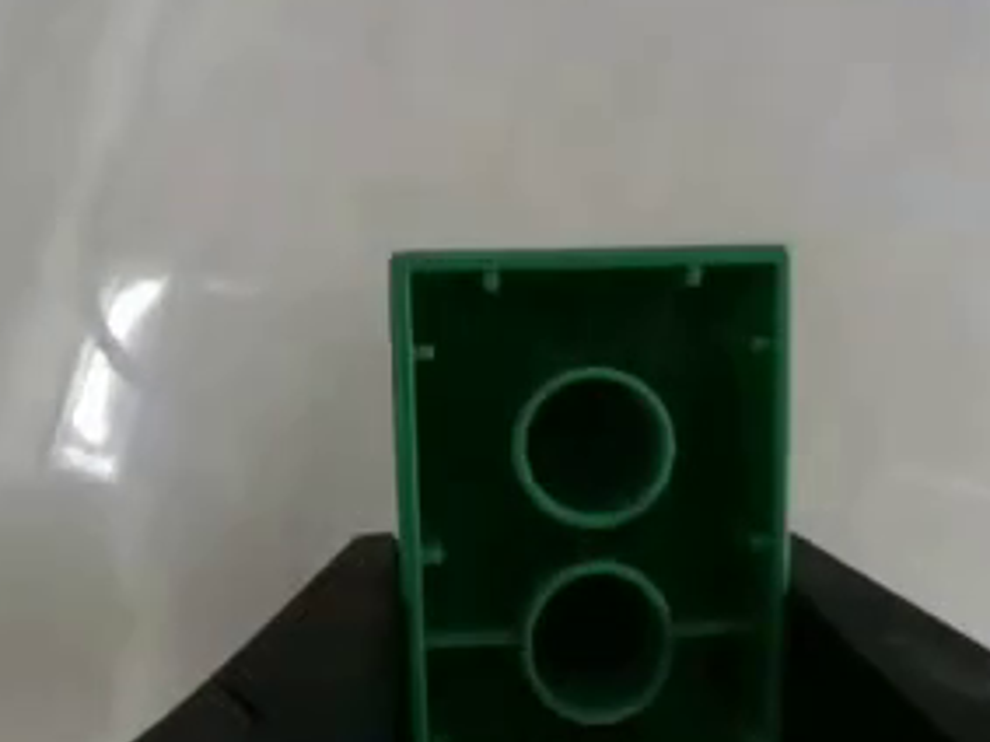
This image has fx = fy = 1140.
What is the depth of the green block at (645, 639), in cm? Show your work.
Physical size: about 3.0 cm
Endpoints: (413, 644), (777, 637)
Apparent size = sqrt((777 - 413)^2 + (644 - 637)^2) = 364 px
Distance from the camera = focal length * physical size / apparent size = 1140 * 3.0 / 364 = 9.4 cm
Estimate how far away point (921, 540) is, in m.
0.148
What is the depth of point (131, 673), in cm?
13.1
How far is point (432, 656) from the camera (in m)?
0.090
